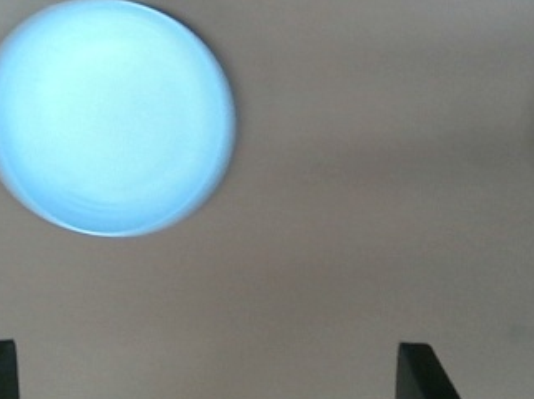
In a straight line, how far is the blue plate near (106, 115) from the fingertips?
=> Approx. 40.5cm.
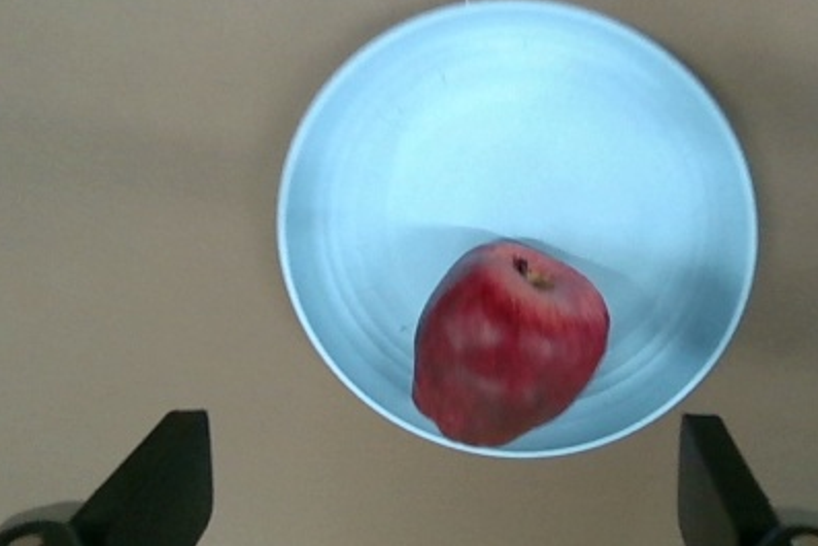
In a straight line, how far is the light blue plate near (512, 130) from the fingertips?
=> Approx. 19.5cm.
